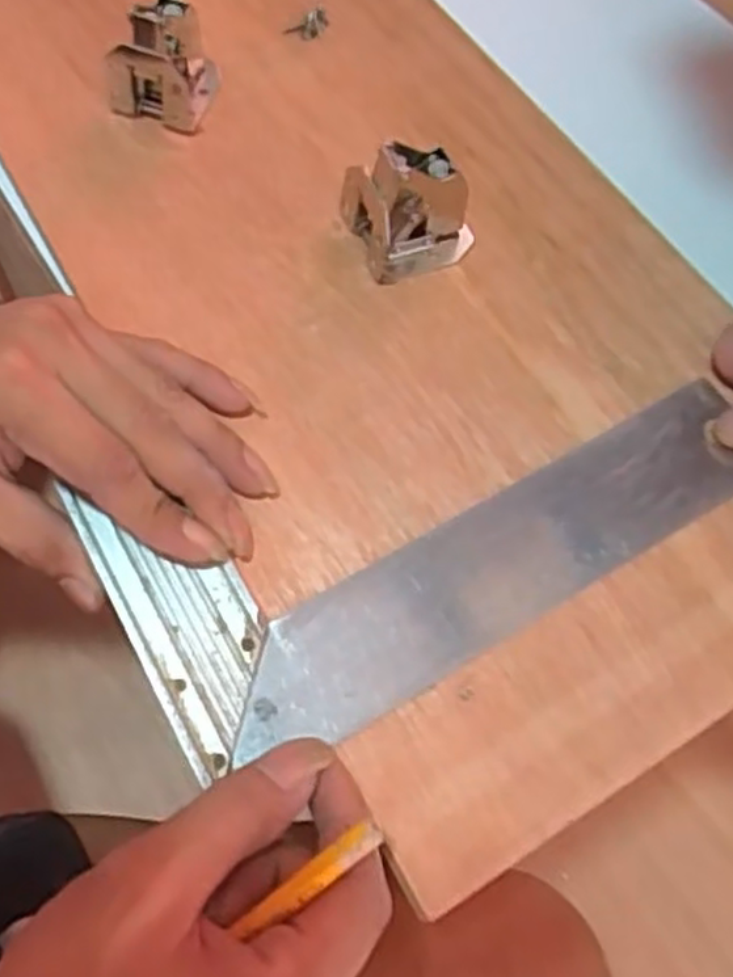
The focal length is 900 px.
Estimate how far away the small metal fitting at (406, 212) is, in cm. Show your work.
Endpoints: (395, 141), (395, 282)
Real size ~ 5.9 cm
Apparent size = 282 - 141 = 141 px
Depth = focal length * real size / apparent size = 900 * 5.9 / 141 = 37.7 cm
